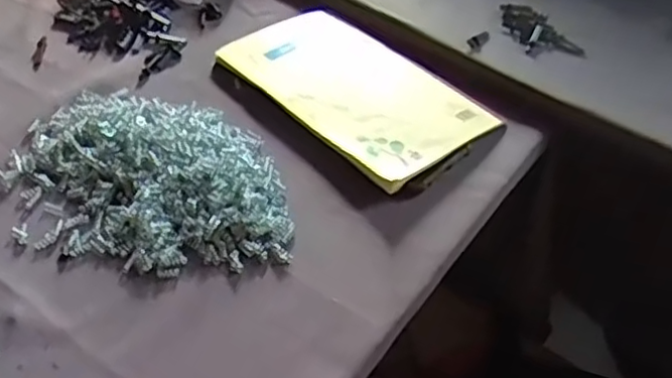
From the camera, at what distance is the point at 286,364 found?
1.268 feet

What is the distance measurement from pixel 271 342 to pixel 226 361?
0.029m

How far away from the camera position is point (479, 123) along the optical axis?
0.552 meters

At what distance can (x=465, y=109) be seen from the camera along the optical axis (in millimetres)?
556

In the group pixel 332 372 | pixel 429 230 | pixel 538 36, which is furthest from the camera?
pixel 538 36

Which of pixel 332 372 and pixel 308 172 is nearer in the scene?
pixel 332 372

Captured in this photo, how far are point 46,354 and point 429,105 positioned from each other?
13.35 inches

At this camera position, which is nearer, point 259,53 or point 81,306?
point 81,306

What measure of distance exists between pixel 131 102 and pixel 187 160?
3.61 inches

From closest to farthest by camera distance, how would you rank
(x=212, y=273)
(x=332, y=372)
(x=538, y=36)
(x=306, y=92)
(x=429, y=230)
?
(x=332, y=372) < (x=212, y=273) < (x=429, y=230) < (x=306, y=92) < (x=538, y=36)

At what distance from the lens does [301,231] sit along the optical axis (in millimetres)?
454

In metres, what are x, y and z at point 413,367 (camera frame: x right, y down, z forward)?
(0.087, 0.201, 0.766)

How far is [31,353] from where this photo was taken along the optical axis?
37.3cm

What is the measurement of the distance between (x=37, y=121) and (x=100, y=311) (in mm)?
179

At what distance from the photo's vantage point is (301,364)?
387 mm

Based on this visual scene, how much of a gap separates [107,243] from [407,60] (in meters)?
0.312

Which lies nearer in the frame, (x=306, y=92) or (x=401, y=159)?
(x=401, y=159)

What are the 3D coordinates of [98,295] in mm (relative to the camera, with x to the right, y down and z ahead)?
(-143, 64, 405)

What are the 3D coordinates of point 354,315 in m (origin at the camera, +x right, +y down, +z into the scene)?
(0.011, 0.076, 0.411)

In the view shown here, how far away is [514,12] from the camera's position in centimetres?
65.7

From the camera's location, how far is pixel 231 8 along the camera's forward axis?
64.4 cm

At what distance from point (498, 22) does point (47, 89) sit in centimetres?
41.1

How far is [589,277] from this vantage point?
71.2 cm
